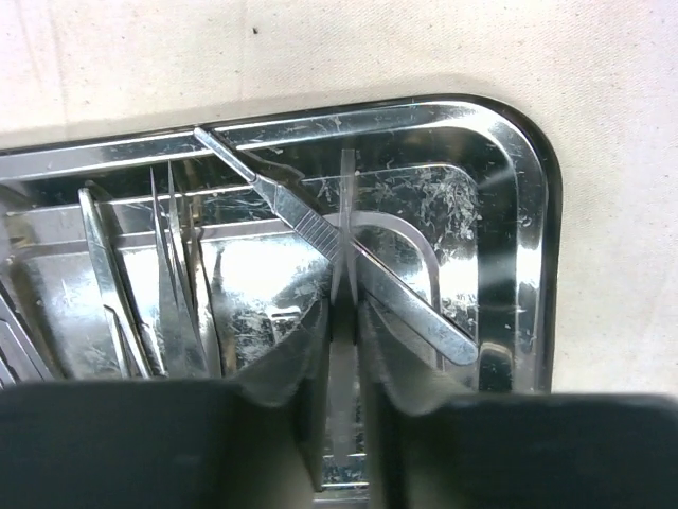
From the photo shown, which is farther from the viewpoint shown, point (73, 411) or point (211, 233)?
point (211, 233)

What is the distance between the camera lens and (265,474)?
6.3 cm

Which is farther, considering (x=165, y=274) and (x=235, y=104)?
(x=165, y=274)

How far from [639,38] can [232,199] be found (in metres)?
0.13

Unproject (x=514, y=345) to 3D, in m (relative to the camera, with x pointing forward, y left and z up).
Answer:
(0.152, -0.061, -0.031)

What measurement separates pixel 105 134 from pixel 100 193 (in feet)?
0.07

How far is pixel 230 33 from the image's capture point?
0.12 meters

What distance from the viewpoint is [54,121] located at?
5.30 inches

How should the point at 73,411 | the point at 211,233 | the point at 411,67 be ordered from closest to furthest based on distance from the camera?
1. the point at 73,411
2. the point at 411,67
3. the point at 211,233

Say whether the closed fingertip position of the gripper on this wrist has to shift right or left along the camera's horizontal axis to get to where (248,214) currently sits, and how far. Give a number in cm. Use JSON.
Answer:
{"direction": "left", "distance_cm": 3.2}

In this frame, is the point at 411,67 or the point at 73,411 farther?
the point at 411,67

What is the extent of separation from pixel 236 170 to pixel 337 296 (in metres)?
0.05

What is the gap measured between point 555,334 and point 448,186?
0.222 feet

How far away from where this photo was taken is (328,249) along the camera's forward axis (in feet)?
0.47

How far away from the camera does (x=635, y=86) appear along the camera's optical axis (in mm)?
120

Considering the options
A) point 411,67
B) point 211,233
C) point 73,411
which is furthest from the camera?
point 211,233

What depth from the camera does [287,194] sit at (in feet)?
0.45

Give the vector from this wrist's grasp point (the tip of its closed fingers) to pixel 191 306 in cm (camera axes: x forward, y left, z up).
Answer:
(0.6, 5.7, 0.1)

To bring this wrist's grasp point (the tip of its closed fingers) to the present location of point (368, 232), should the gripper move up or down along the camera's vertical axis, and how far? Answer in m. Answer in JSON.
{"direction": "up", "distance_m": 0.027}

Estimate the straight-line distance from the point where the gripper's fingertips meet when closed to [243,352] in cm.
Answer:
4.4

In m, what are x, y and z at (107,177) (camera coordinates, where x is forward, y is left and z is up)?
(0.138, 0.080, 0.028)

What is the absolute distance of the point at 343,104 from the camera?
0.415ft

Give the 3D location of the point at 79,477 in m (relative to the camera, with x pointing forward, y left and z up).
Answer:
(0.030, 0.019, -0.016)

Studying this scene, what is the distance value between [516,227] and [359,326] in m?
0.06

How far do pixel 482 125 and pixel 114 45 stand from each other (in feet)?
0.38

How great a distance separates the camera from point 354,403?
0.529 ft

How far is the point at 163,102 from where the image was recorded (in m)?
0.13
